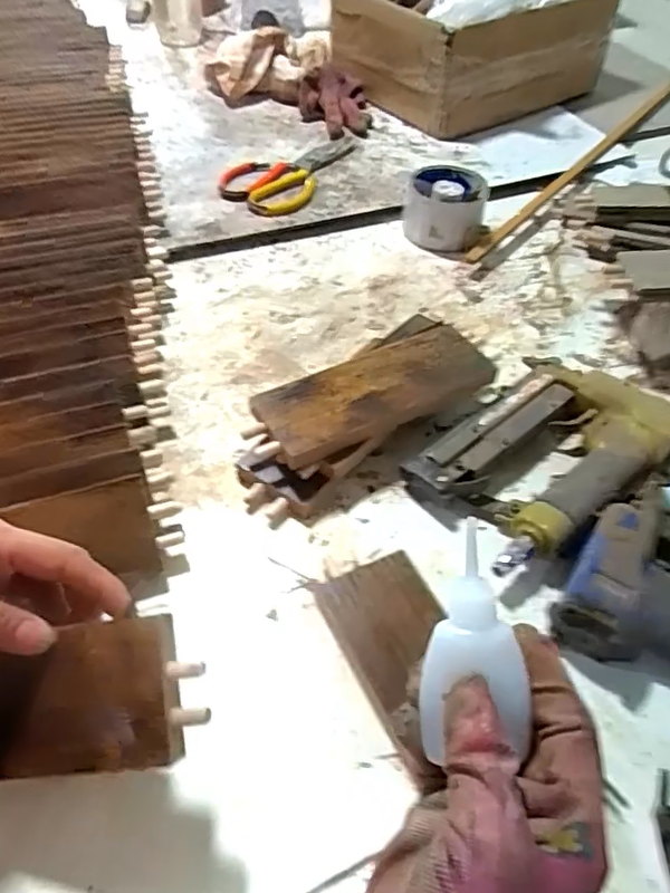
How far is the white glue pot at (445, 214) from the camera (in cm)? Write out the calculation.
Edges: (445, 164), (445, 254)
Actual span ≈ 9.5 cm
Span in the image = 254 - 164 = 90 px
Focal length ≈ 640 px
Distance = focal length · actual span / span in the image = 640 · 9.5 / 90 = 67.6 cm
